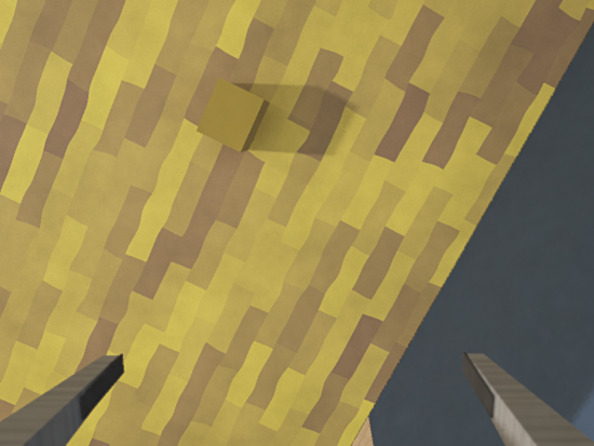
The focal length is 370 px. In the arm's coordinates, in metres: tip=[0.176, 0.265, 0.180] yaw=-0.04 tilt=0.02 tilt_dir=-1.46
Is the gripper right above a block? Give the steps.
Block: pixel (232, 116)
Where the gripper would land: (310, 222)
Error right in the image ≈ -0.052 m
Error up in the image ≈ 0.083 m
Image right, in the arm's axes = (cos(yaw), sin(yaw)) = (cos(-0.04), sin(-0.04)) = (0.999, -0.040)
Image up, in the arm's axes = (-sin(yaw), cos(yaw)) = (0.040, 0.999)
Move = error right × image right + error up × image up = -0.052 × (0.999, -0.040) + 0.083 × (0.040, 0.999) = (-0.049, 0.085) m
New position = tip + move = (0.176, 0.265) + (-0.049, 0.085) = (0.127, 0.350) m
Distance to move = √((-0.049)² + 0.085²) = 0.098 m
Lined up (within 0.02 m)? 0.098 ≥ 0.02, so no
